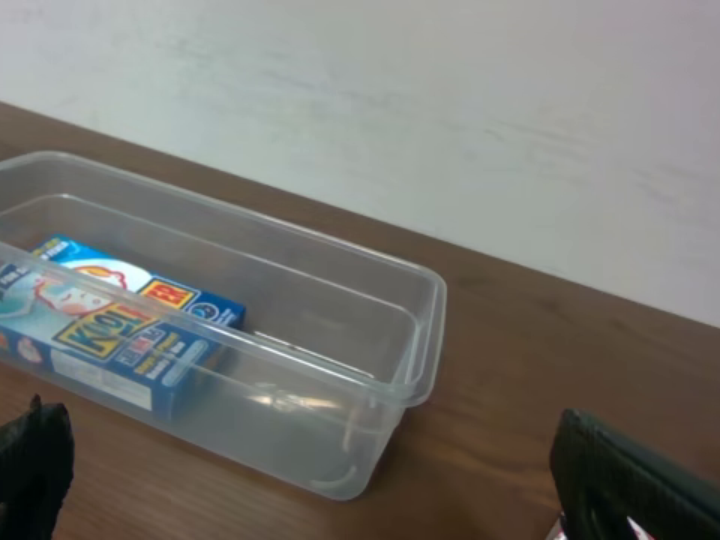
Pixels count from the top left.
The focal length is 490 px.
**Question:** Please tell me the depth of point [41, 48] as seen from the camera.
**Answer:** 656 mm

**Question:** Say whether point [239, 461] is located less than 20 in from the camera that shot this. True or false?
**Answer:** true

